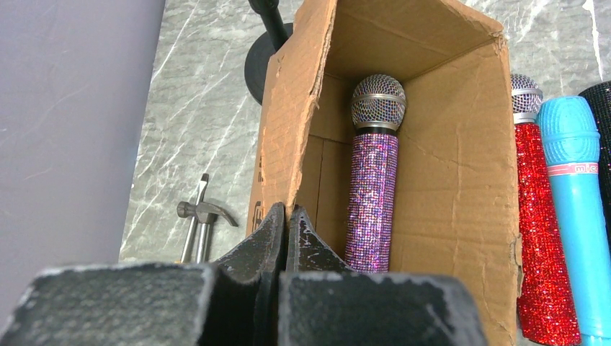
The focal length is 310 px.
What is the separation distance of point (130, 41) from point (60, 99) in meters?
0.13

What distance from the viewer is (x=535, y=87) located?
0.29 metres

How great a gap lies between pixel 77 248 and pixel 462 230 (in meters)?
0.38

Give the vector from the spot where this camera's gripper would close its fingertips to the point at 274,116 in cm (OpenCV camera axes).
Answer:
(-1.3, -5.3, 4.1)

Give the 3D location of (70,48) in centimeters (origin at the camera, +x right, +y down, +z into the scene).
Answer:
(-24.0, -12.9, 31.4)

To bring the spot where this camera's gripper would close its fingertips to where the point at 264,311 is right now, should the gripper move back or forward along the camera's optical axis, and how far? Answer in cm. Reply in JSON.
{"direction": "back", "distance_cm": 9.6}

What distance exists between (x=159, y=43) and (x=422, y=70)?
0.33 m

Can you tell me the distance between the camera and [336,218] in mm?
296

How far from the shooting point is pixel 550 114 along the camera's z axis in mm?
276

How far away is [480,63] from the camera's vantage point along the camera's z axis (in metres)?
0.23

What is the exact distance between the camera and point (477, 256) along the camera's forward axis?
220 millimetres

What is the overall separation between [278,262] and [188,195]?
299mm

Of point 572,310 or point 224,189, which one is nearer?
point 572,310

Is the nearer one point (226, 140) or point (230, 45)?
point (226, 140)

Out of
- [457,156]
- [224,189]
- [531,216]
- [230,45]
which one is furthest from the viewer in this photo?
[230,45]

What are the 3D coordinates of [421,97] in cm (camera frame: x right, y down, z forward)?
(10.4, -6.9, 27.7)

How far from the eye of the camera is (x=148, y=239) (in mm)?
353

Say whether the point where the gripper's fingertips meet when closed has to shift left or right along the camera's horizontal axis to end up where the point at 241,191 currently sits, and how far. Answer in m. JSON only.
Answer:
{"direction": "left", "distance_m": 0.065}

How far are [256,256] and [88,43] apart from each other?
373mm

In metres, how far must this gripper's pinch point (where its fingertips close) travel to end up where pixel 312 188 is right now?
0.14

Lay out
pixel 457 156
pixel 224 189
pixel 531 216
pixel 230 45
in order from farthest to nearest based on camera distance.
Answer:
pixel 230 45 → pixel 224 189 → pixel 531 216 → pixel 457 156

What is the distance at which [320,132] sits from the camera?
0.953ft

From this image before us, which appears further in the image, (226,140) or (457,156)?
(226,140)

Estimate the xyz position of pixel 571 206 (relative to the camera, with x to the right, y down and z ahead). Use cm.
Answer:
(22.8, 2.7, 26.3)

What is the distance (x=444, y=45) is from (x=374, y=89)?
0.06 metres

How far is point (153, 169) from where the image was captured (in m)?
0.37

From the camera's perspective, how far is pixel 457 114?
0.24m
